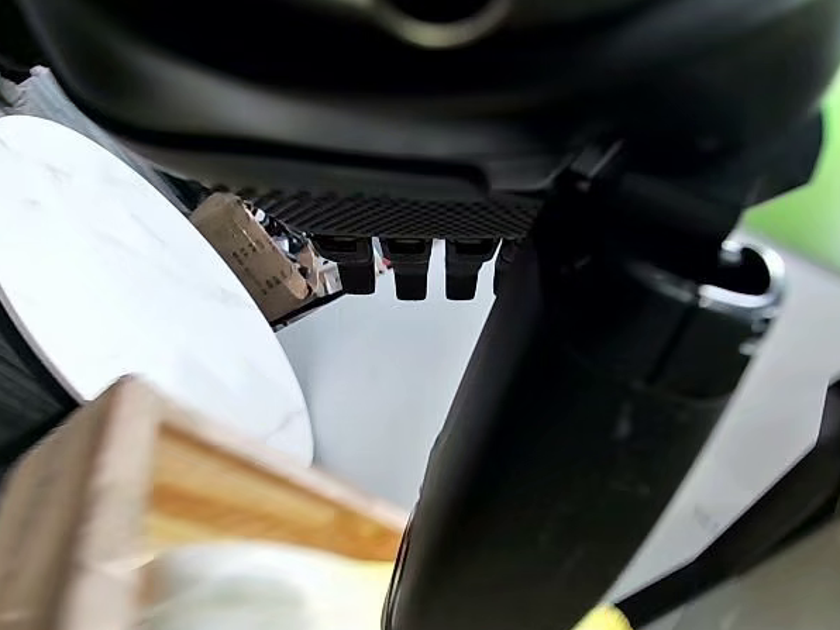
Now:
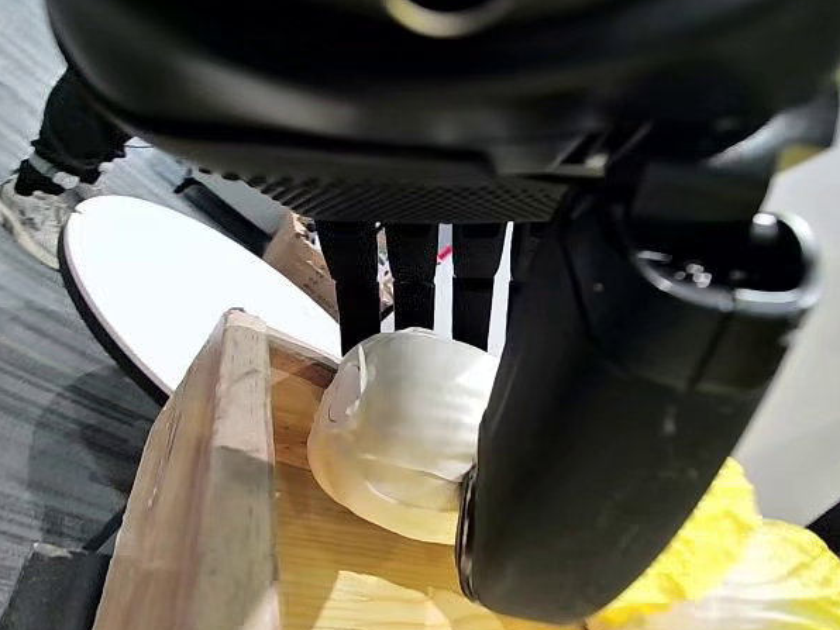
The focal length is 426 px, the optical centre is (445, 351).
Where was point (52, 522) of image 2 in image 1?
out of view
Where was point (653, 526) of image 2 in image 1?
on the gripper
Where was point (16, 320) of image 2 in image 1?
out of view
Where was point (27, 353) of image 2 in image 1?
out of view
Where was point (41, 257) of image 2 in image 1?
out of view
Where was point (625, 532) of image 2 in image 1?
on the gripper
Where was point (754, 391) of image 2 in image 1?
on the gripper
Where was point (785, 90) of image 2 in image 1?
on the gripper
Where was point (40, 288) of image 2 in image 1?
out of view
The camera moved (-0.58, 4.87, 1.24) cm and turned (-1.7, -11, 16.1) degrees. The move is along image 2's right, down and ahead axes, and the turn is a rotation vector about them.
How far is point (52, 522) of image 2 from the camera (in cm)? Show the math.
Same point in image 1: out of view, so can't triangulate
Depth by eye: about 68.3 cm
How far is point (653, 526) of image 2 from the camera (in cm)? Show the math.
Same point in image 1: it moves with the camera, so can't triangulate
Depth by eye: about 6.3 cm
